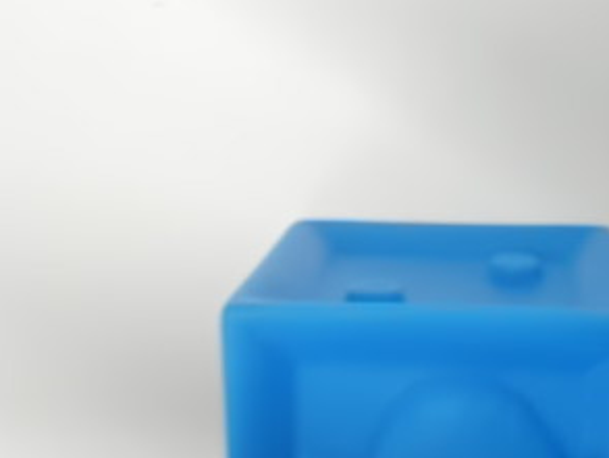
Estimate the distance from the camera to the spot at (599, 9). Answer: roughly 16.5 centimeters
Is the spot at (528, 417) further away from the camera than the spot at (346, 221)? (Y/N) Answer: N
Calculate the distance from the spot at (472, 125) to the spot at (528, 417). Answer: roughly 6.0 centimeters
How far is the spot at (225, 59) to the spot at (262, 384)? Answer: roughly 6.5 centimeters
The spot at (262, 384) — depth? Answer: roughly 12.9 centimeters
Checking: how far is the spot at (472, 125) from my camera right now? Answer: roughly 17.1 centimeters
